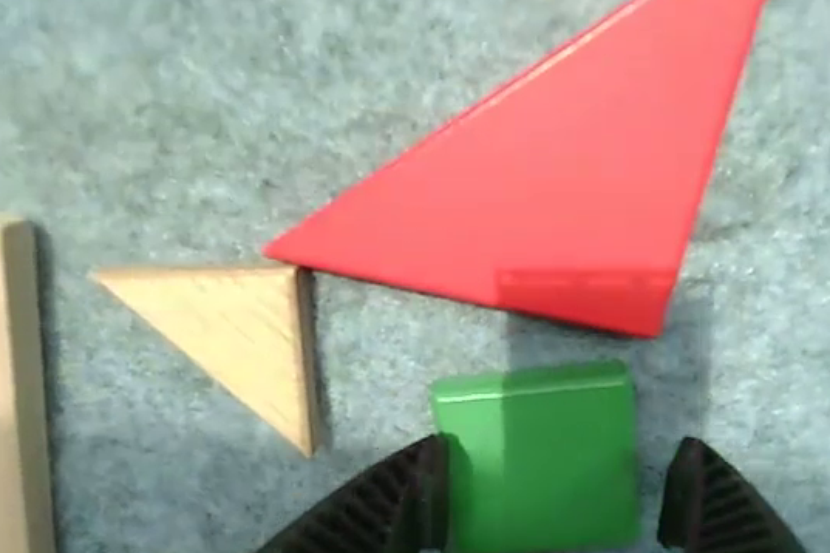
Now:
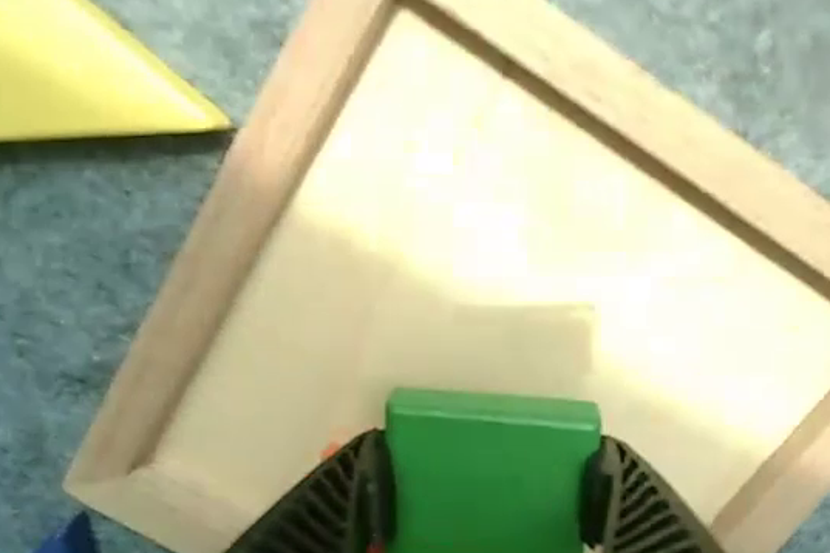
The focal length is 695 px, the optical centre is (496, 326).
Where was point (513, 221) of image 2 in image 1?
out of view
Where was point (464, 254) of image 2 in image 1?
out of view
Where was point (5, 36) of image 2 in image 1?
out of view
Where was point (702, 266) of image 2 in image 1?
out of view
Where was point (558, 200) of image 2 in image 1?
out of view
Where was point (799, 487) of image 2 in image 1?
out of view
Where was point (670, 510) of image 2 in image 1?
on the gripper
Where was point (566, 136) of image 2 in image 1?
out of view
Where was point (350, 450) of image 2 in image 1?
on the gripper
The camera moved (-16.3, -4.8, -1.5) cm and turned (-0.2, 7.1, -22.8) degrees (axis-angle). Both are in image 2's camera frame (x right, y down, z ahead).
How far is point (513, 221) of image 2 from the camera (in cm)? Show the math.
Same point in image 1: out of view, so can't triangulate
Depth by eye ≈ 12.1 cm
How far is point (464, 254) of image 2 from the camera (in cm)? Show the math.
Same point in image 1: out of view, so can't triangulate
Depth by eye ≈ 12.3 cm
